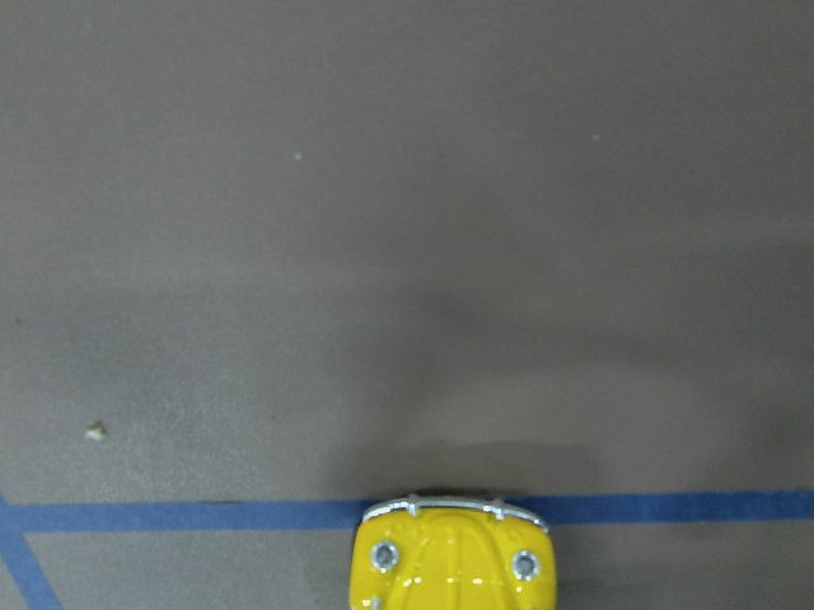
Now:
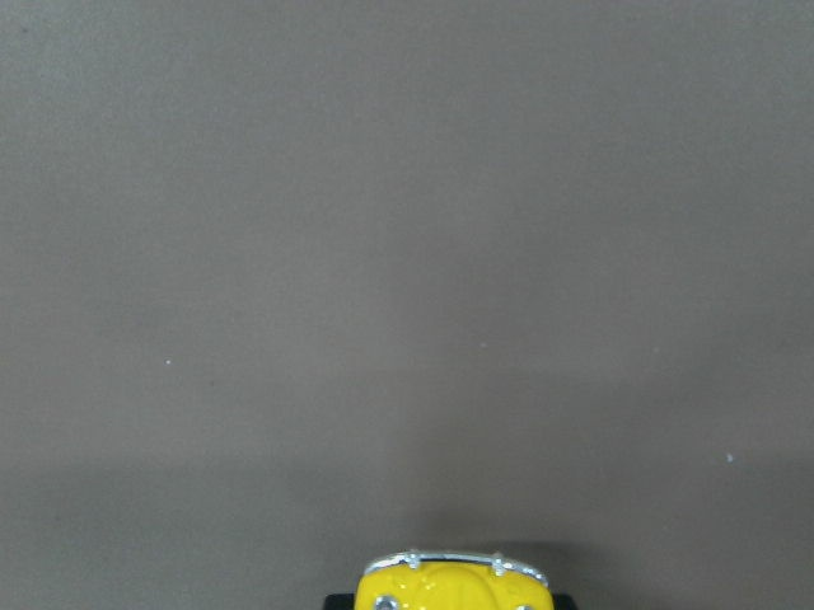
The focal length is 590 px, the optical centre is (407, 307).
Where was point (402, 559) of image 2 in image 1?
moved
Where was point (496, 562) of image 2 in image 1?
moved
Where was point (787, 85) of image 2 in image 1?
out of view
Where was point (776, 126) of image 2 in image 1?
out of view
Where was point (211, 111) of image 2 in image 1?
out of view
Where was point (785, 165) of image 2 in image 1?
out of view
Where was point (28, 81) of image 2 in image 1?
out of view
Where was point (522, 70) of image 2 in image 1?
out of view
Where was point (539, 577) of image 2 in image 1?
moved
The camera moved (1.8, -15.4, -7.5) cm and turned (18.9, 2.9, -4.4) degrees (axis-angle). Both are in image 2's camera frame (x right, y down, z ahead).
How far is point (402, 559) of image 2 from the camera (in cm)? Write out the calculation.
Match in image 1: it moved, so can't triangulate
Depth by eye ≈ 13.9 cm
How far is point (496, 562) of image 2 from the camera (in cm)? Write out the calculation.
Match in image 1: it moved, so can't triangulate
Depth by eye ≈ 14.0 cm
